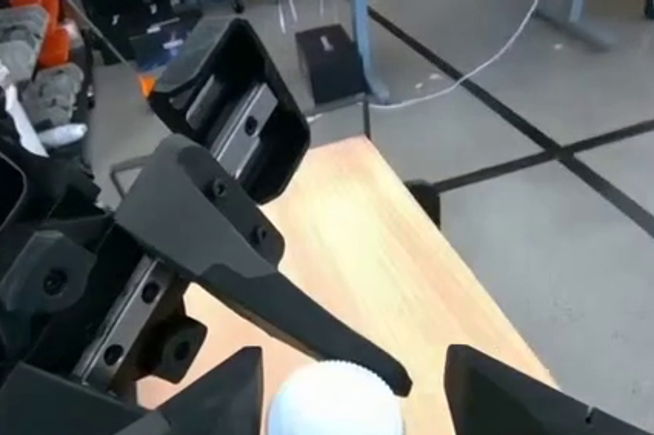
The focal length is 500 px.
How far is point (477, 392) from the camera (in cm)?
8.9
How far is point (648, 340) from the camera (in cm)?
134.4
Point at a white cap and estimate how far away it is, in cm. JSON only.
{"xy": [334, 431], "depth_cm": 9.6}
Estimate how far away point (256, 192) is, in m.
0.186
